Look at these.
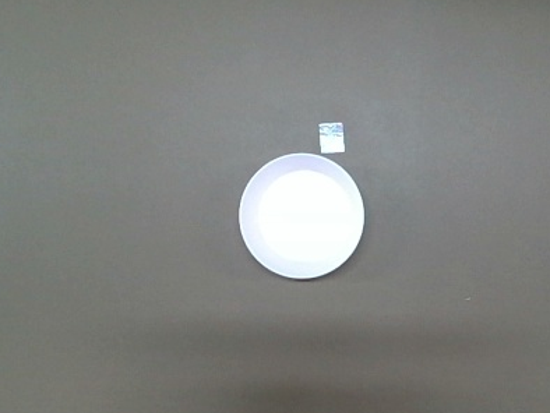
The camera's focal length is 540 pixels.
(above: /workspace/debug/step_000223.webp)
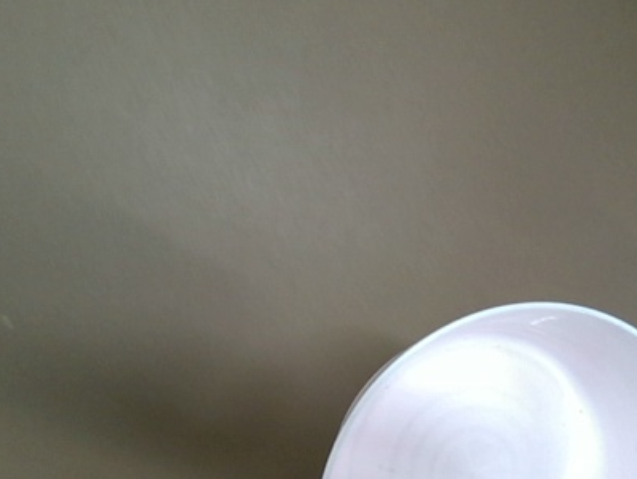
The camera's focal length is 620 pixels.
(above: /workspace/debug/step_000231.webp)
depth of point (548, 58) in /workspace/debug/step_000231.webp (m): 0.33
